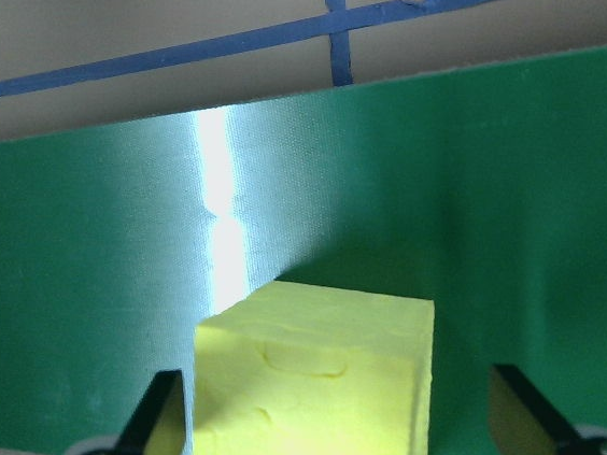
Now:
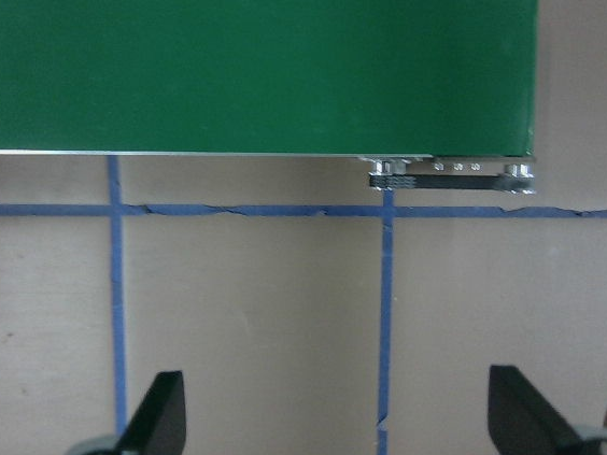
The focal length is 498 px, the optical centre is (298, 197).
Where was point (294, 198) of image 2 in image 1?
out of view
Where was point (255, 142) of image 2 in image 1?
out of view
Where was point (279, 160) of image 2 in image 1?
out of view
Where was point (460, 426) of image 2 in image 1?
out of view
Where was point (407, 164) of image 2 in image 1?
out of view
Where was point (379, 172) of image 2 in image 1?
out of view
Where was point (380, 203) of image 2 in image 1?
out of view
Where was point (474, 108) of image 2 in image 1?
out of view
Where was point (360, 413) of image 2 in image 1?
out of view
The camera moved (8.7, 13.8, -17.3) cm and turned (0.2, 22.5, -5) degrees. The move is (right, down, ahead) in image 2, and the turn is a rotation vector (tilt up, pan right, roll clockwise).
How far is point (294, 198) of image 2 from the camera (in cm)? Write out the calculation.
Same point in image 1: out of view, so can't triangulate
Depth ≈ 44.3 cm
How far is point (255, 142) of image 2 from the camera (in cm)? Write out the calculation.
Same point in image 1: out of view, so can't triangulate
Depth ≈ 36.4 cm
